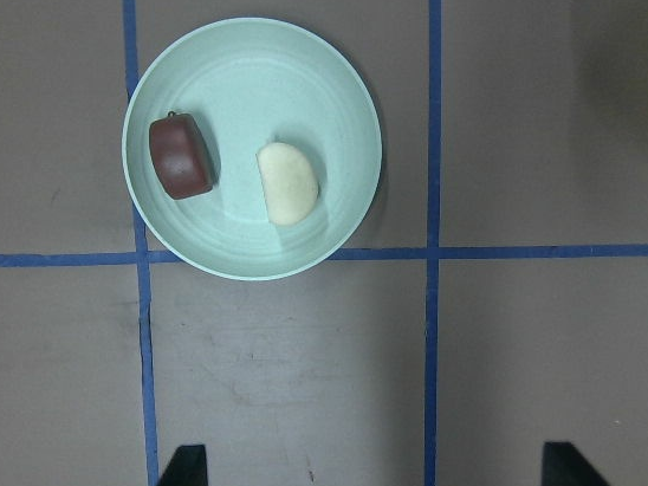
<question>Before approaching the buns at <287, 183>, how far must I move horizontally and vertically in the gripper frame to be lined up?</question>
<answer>Left 1.7 in and up 3.4 in.</answer>
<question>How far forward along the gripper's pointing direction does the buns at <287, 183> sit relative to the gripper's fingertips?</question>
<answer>About 10.1 in.</answer>
